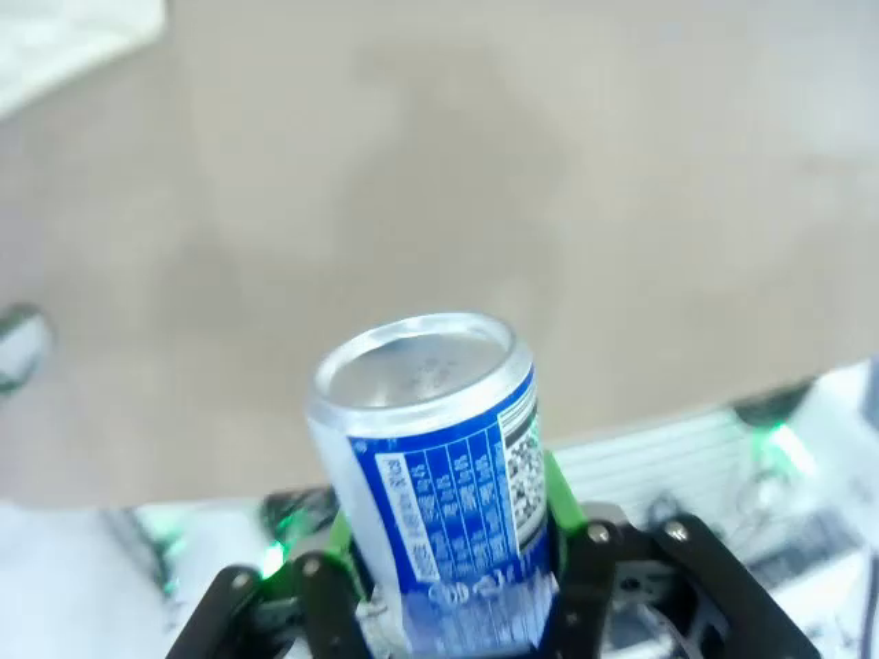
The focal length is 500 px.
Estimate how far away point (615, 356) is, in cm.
35.6
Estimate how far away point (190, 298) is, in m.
0.305
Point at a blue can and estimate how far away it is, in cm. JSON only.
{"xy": [440, 468], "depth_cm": 9.3}
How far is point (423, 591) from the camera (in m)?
0.101
